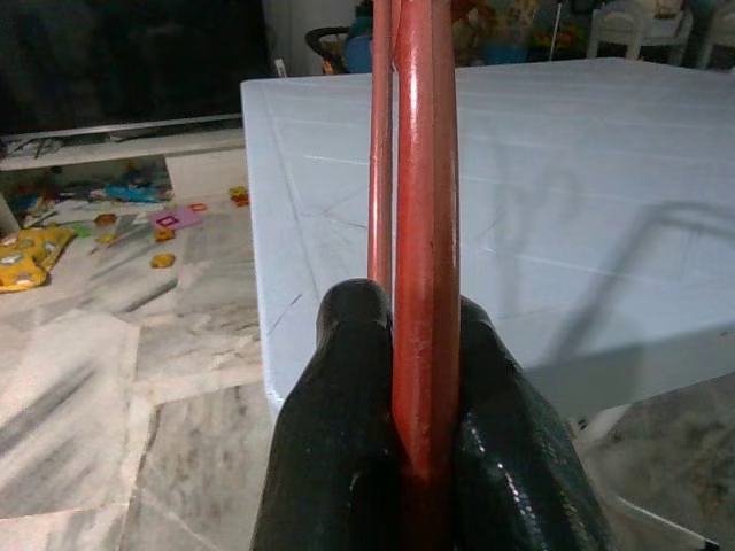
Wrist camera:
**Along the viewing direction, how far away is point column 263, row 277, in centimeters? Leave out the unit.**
24.1

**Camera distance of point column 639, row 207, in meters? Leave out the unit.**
0.311

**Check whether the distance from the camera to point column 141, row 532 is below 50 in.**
yes

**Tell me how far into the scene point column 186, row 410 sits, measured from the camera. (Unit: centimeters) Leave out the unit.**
103.6

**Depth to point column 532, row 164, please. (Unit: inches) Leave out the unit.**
15.2

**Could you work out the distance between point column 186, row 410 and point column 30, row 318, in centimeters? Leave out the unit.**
64.2

